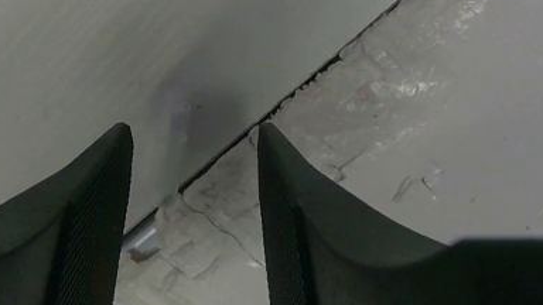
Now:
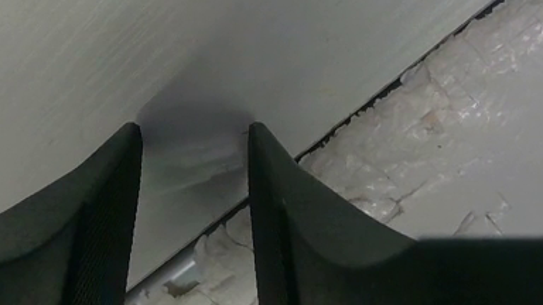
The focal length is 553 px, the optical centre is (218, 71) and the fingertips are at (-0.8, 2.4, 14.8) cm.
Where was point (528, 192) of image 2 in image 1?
[458, 158]
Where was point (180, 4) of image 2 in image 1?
out of view
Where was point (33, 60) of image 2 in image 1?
out of view
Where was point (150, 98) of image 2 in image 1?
[108, 76]
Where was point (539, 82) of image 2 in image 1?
[463, 55]
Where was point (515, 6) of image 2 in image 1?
out of view
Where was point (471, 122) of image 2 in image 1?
[403, 92]
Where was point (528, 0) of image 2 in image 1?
out of view
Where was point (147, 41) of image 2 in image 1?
[105, 22]
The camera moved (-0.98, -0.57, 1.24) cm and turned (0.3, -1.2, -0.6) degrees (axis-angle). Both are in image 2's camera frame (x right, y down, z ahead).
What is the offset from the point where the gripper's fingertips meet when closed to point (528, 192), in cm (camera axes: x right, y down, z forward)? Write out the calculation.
In image 1: (458, 158)
Lens distortion: small
Without the rotation = (458, 158) rotated by (-0.3, 1.2, 0.6) degrees = (471, 164)
Disparity in x = 471 - 528 = -57 px
Pixels from centre = 471 - 218 = 253 px
Depth = (focal length * move right - pixels from centre * move ahead) / disparity = (553 * (-0.98) - 253 * 1.24) / (-57) = (-541.94 - 313.72) / (-57) = -855.66 / (-57) = 15.0 cm
Right of the camera = (x - centre x) * depth / focal length = (528 - 218) * 15.0 / 553 = 8.4 cm
Down from the camera = (y - centre y) * depth / focal length = (192 - 71) * 15.0 / 553 = 3.3 cm
Offset = (right, down, depth) - fingertips = (8.4, 3.3, 15.0) - (-0.8, 2.4, 14.8) = (9.2, 0.9, 0.2) cm
Between the fingers? no
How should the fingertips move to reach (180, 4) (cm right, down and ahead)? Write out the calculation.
In image 1: out of view, so can't triangulate
Estimated depth ~ 13.7 cm
Right of the camera = (x - centre x) * depth / focal length = (180 - 218) * 13.7 / 553 = -0.9 cm
Down from the camera = (y - centre y) * depth / focal length = (4 - 71) * 13.7 / 553 = -1.7 cm
Offset = (right, down, depth) - fingertips = (-0.9, -1.7, 13.7) - (-0.8, 2.4, 14.8) = (-0.1, -4.1, -1.1) cm
Between the fingers? no
